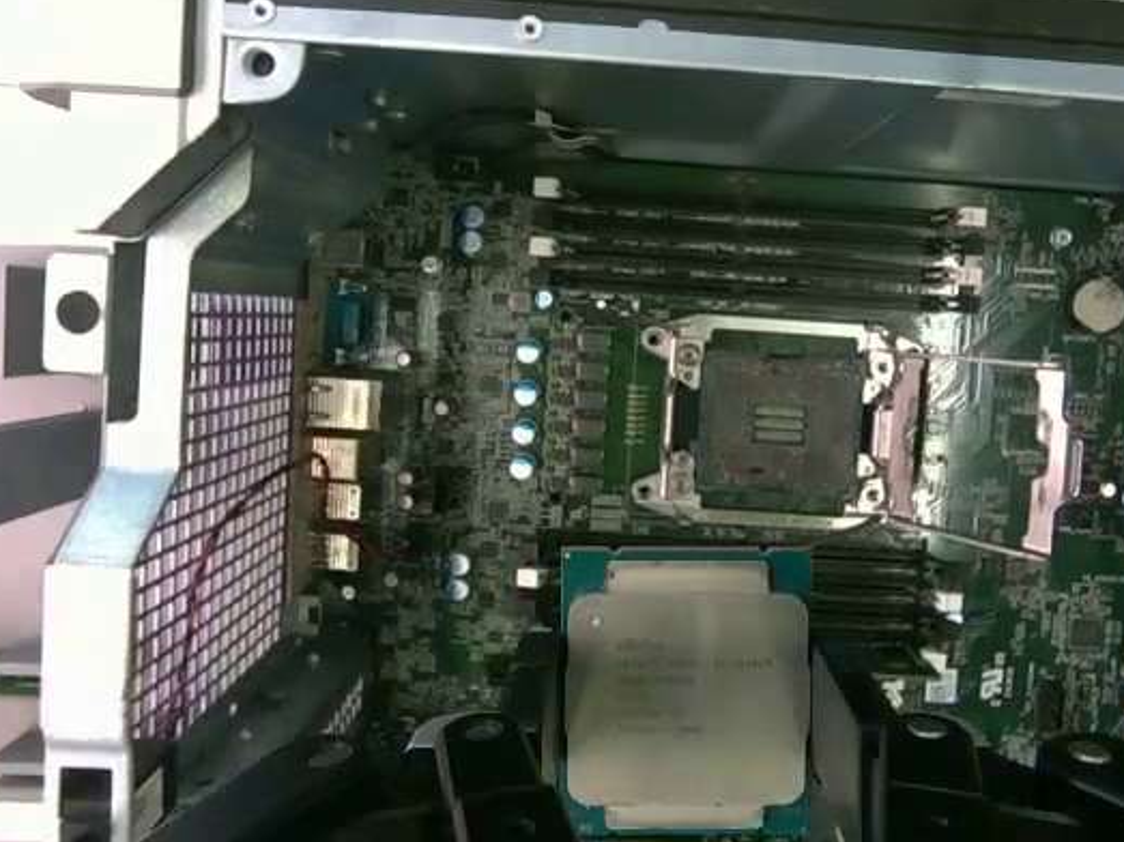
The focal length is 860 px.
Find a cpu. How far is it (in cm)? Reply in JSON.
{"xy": [682, 692], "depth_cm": 15.1}
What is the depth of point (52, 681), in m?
0.159
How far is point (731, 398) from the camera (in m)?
0.309
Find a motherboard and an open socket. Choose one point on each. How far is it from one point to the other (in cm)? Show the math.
Motherboard: at (450, 443), depth ≈ 31.2 cm
Open socket: at (779, 419), depth ≈ 31.0 cm
Gap across the image ≈ 12.0 cm
Depth gap = 31.2 − 31.0 = 0.2 cm
Straight-line distance = √(gap across the image² + depth gap²) = √(12.0² + 0.2²) = 12.0 cm
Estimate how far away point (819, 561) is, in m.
0.313
